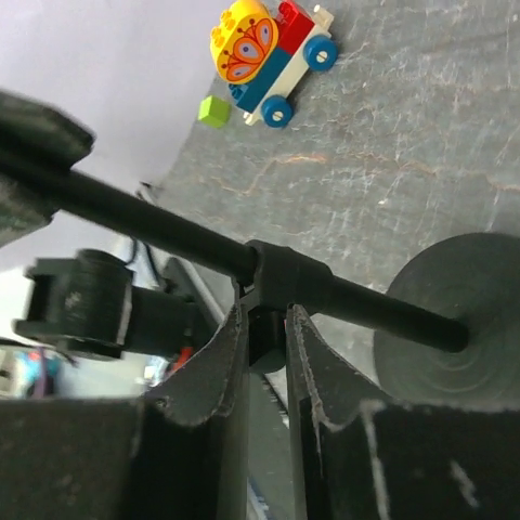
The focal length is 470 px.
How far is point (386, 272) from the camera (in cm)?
30.1
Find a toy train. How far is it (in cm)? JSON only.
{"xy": [265, 49], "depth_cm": 39.0}
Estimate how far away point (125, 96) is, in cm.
62.7
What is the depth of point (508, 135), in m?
0.256
